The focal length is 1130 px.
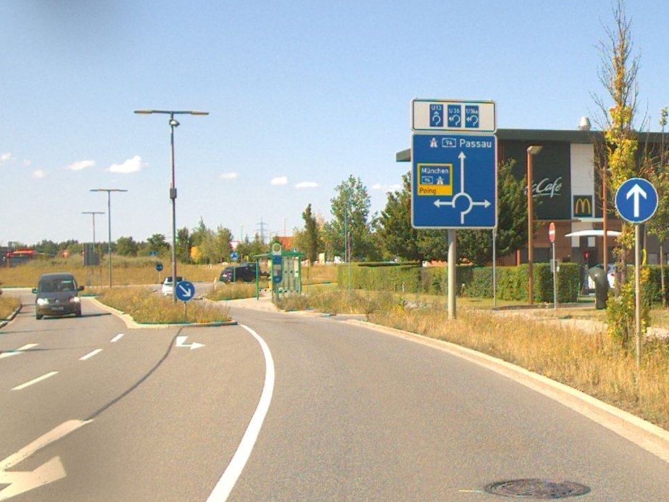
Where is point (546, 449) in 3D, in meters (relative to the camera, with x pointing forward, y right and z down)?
(9.72, 1.84, 1.65)

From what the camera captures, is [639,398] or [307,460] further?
[639,398]

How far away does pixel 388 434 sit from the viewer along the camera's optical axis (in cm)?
1095

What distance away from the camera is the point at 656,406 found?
37.0ft

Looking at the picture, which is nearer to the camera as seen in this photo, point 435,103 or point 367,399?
point 367,399

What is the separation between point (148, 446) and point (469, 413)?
12.0 ft

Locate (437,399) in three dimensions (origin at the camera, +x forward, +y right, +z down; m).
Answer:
(13.81, 1.25, 1.73)

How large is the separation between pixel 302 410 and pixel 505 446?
3.59 m

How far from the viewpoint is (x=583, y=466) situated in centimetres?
893

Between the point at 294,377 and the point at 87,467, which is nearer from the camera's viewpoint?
the point at 87,467

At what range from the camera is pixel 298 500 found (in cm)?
777

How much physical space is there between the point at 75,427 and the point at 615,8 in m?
9.76

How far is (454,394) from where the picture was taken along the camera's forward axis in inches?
568

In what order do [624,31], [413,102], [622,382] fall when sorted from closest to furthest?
[622,382] → [624,31] → [413,102]

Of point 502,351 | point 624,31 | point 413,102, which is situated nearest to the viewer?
point 624,31

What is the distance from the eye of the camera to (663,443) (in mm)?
9977

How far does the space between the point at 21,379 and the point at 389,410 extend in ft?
27.0

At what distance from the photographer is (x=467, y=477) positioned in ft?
27.6

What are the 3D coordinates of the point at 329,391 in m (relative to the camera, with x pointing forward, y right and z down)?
(15.07, -0.06, 1.77)

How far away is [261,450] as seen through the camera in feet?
32.8

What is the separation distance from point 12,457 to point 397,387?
21.7 feet

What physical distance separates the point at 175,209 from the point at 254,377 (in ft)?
81.1

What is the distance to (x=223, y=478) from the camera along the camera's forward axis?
342 inches
